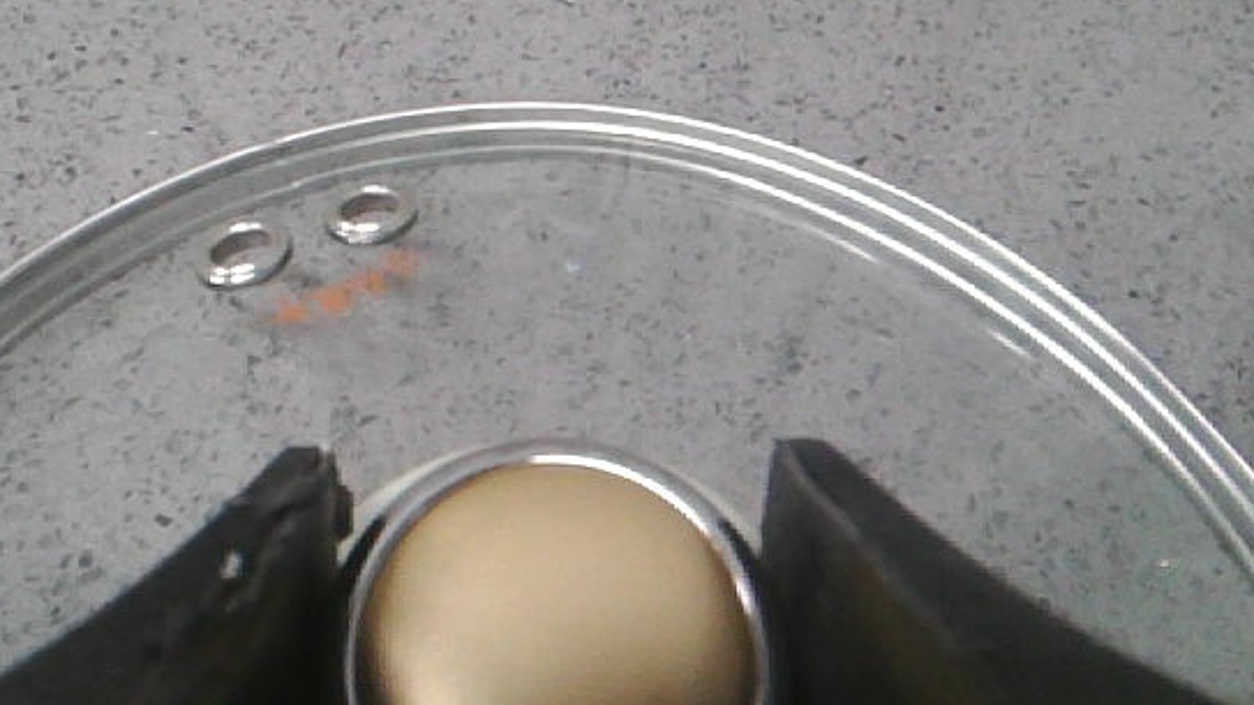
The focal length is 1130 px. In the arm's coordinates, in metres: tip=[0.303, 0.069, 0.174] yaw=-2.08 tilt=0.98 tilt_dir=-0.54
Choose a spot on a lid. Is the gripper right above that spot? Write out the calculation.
Lid: pixel (419, 287)
Going straight down, the gripper lands at: (547, 578)
Error right in the image ≈ -0.019 m
Error up in the image ≈ 0.079 m
Image right, in the arm's axes = (cos(yaw), sin(yaw)) = (cos(-2.08), sin(-2.08)) = (-0.487, -0.873)
Image up, in the arm's axes = (-sin(yaw), cos(yaw)) = (0.873, -0.487)
Move = error right × image right + error up × image up = -0.019 × (-0.487, -0.873) + 0.079 × (0.873, -0.487) = (0.078, -0.022) m
Goal = tip + move = (0.303, 0.069) + (0.078, -0.022) = (0.381, 0.047) m
Length of the move = √(0.078² + (-0.022)²) = 0.081 m
Lined up (within 0.02 m)? 0.081 ≥ 0.02, so no
